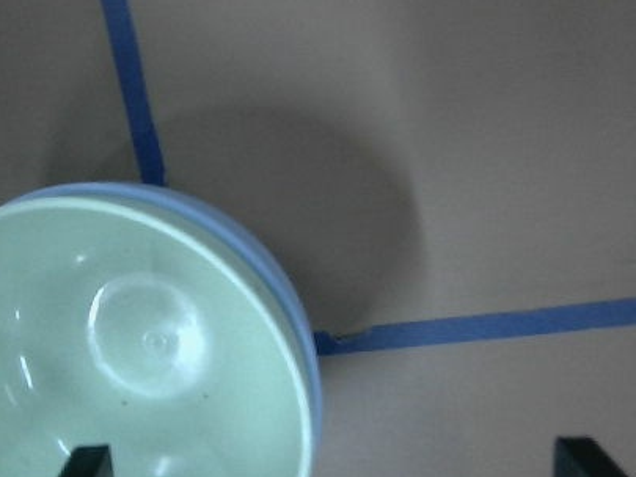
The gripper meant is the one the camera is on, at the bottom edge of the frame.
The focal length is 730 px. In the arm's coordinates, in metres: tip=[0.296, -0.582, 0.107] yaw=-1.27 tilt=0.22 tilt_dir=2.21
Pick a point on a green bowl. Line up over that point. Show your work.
Green bowl: at (63, 324)
Going straight down, the gripper lands at: (370, 297)
Gap right in the image ≈ -0.111 m
Gap up in the image ≈ -0.008 m
Image right, in the arm's axes = (cos(yaw), sin(yaw)) = (cos(-1.27), sin(-1.27)) = (0.296, -0.955)
Image up, in the arm's axes = (-sin(yaw), cos(yaw)) = (0.955, 0.296)
Move = gap right · image right + gap up · image up = -0.111 · (0.296, -0.955) + (-0.008) · (0.955, 0.296) = (-0.040, 0.104) m
New position = tip + move = (0.296, -0.582) + (-0.040, 0.104) = (0.256, -0.478) m
Length of the move = √((-0.040)² + 0.104²) = 0.111 m
Already lined up (within 0.02 m)? 0.111 ≥ 0.02, so no
